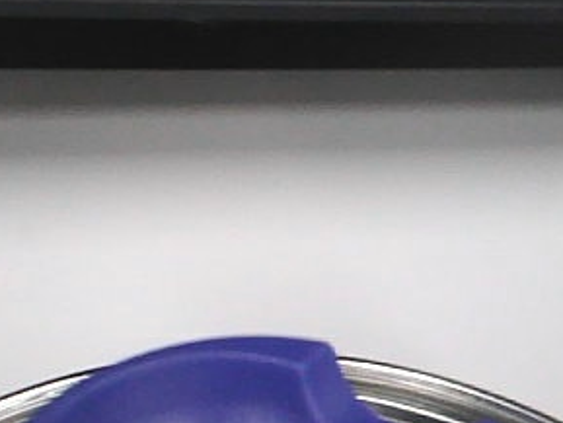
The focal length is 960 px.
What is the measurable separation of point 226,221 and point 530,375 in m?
0.174

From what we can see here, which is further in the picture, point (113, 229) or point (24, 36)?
point (113, 229)

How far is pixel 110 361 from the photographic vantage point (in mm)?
415

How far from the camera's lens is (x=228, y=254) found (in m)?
0.415

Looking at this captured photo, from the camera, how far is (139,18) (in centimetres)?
30.8

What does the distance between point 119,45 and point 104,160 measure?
0.086 m

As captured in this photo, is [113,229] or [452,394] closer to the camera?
[452,394]

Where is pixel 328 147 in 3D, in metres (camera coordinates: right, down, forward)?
(0.020, -0.027, 0.411)

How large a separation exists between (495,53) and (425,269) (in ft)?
0.406

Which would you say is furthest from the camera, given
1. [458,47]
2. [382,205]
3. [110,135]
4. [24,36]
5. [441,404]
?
[382,205]

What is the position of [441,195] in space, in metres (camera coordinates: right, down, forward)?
(0.071, -0.007, 0.431)

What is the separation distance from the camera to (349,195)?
420 millimetres

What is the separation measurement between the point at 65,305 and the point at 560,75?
0.237 meters

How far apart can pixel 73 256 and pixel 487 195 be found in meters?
0.186

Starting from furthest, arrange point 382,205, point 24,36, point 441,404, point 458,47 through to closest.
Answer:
point 382,205 > point 458,47 > point 24,36 > point 441,404

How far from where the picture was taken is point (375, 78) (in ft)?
1.337

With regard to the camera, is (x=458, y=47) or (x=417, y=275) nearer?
(x=458, y=47)

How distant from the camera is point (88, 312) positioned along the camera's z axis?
40.7 centimetres

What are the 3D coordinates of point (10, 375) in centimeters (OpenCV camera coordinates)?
(-11.6, 7.0, 40.6)

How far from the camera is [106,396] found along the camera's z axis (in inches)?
4.39

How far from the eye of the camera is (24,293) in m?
0.397

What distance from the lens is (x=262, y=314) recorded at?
0.427 meters

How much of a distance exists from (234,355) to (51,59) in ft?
0.702
